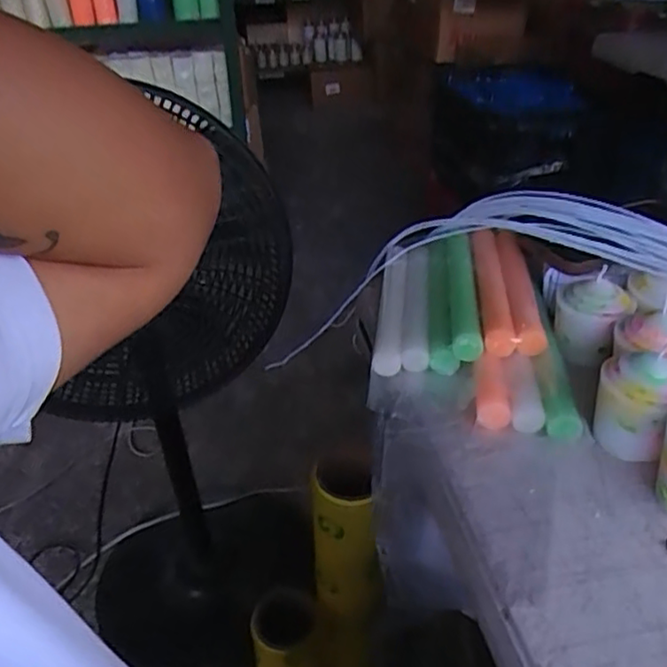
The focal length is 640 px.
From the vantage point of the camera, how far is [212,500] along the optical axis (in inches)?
51.91

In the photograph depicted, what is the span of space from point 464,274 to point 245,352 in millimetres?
431

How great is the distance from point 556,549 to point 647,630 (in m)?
0.059

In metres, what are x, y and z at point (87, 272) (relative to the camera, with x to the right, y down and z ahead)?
(-0.095, -0.023, 0.244)

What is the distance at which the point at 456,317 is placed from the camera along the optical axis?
50.2 cm

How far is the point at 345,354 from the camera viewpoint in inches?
64.13

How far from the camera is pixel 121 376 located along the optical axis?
905mm

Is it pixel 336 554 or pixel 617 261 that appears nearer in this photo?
pixel 617 261

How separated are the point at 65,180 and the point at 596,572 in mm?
334

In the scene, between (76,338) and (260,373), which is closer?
(76,338)

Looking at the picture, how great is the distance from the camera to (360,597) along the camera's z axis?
83.4 centimetres

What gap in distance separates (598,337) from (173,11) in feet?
5.522

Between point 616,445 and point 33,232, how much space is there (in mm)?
373

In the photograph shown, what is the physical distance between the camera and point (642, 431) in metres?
0.406

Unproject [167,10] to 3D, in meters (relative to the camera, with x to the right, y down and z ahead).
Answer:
(-0.460, -0.898, 1.751)

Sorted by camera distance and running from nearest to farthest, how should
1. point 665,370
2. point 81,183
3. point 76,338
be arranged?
point 81,183
point 76,338
point 665,370

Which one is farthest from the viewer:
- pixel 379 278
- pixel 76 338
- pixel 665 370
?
pixel 379 278

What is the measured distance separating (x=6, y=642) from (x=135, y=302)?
12.8 cm

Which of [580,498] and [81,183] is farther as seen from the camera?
[580,498]

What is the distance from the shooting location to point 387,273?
24.29 inches

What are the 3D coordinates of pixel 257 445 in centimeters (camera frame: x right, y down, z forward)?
(-18.7, 27.5, 157.2)

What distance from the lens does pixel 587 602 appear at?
34.6cm

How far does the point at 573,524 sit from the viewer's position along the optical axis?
15.19 inches
